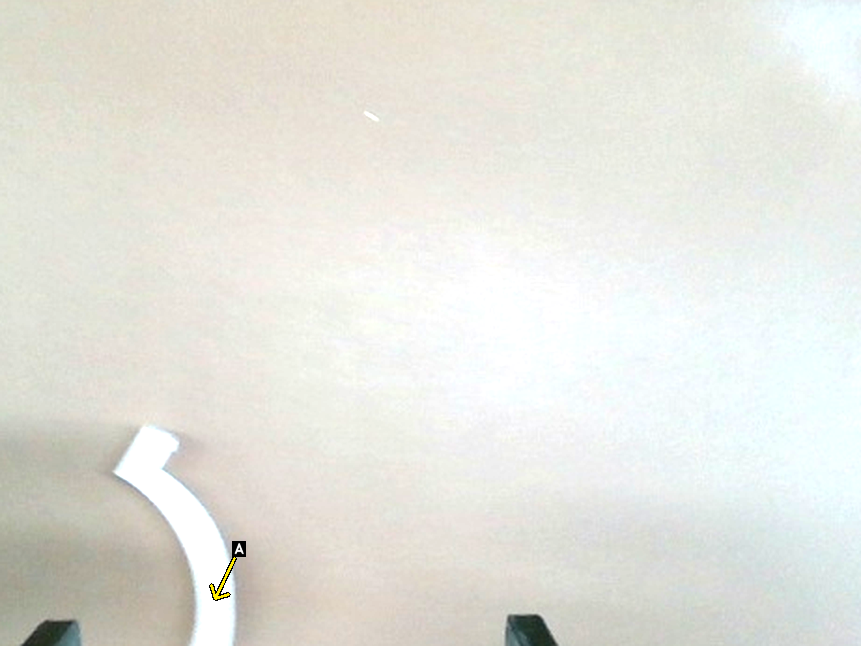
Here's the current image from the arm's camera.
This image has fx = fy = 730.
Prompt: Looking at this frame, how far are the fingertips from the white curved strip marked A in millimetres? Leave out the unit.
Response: 196

